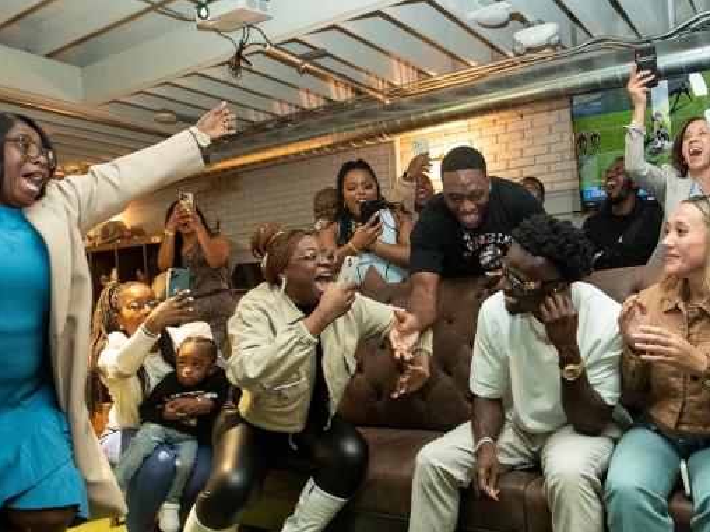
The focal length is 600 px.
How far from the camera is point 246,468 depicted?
8.41 feet

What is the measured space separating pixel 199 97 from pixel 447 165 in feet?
17.9

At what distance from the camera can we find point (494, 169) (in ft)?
23.5

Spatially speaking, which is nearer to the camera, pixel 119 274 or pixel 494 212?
pixel 494 212

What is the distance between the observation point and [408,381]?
2.88 m

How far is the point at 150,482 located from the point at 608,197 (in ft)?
11.9

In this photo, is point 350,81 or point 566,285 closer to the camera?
point 566,285

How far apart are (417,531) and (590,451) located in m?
0.71

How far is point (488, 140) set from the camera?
7.17 m

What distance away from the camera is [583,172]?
20.2 ft

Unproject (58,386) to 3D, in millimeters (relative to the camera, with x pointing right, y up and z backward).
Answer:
(-911, -390, -2085)

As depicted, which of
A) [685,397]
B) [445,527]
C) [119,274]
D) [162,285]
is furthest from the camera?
[119,274]

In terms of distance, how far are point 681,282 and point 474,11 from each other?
14.0 ft

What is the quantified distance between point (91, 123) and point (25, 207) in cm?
682

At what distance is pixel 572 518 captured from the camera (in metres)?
1.76

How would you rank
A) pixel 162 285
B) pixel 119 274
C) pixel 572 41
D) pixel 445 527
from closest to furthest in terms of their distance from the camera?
pixel 445 527
pixel 162 285
pixel 572 41
pixel 119 274

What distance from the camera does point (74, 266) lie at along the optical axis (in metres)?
2.10

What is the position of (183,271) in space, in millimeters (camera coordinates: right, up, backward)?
(-1420, -71, -5584)

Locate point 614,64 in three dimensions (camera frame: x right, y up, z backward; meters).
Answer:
(2.46, 1.90, -5.46)

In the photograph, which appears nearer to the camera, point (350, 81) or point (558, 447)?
point (558, 447)

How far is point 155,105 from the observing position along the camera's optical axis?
8.11 m

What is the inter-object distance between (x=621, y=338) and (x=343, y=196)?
10.4 feet

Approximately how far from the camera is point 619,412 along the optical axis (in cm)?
204
